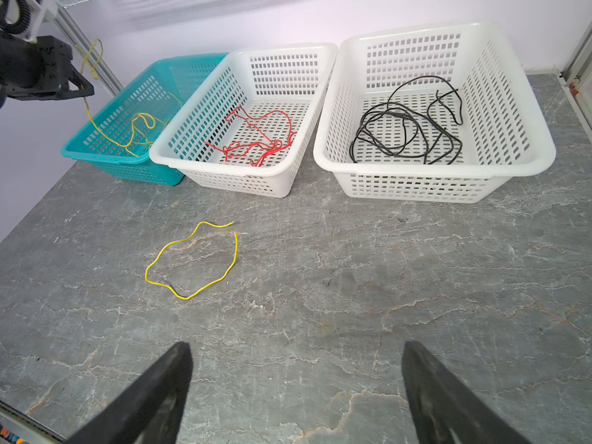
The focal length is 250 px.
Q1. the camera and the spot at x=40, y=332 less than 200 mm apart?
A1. no

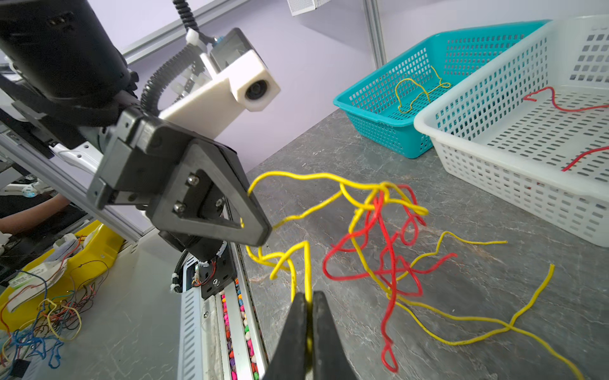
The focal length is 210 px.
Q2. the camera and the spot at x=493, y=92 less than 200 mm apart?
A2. no

